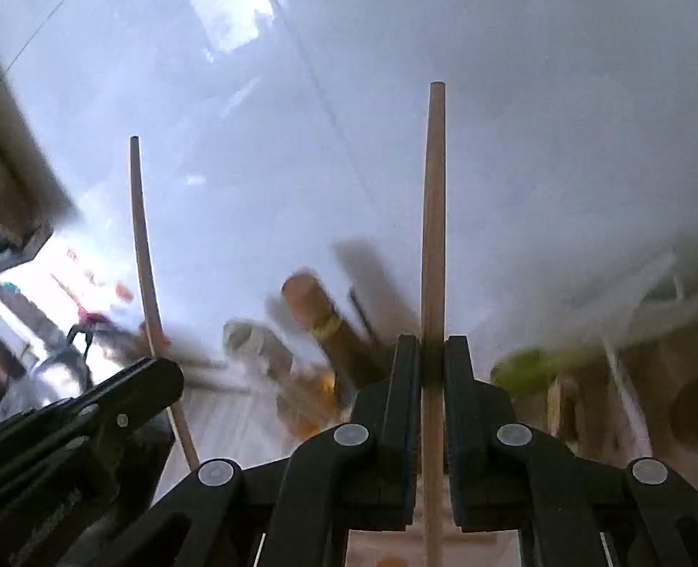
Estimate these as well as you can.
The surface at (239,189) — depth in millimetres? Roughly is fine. 324
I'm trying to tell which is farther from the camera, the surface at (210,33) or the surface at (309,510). surface at (210,33)
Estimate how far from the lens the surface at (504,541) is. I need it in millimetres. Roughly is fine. 188
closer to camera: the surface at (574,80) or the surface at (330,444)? surface at (330,444)
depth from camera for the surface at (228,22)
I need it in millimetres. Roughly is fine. 222
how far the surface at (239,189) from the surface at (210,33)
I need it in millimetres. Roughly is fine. 123
